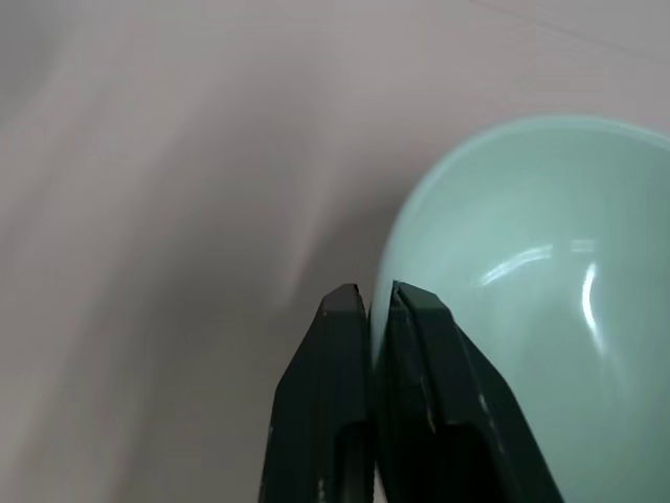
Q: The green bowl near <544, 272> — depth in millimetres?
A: 132 mm
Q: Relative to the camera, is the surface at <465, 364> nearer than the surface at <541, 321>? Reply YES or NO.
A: YES
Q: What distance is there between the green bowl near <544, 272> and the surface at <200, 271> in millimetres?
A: 113 mm
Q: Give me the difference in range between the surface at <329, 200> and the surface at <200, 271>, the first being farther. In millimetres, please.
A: 24 mm
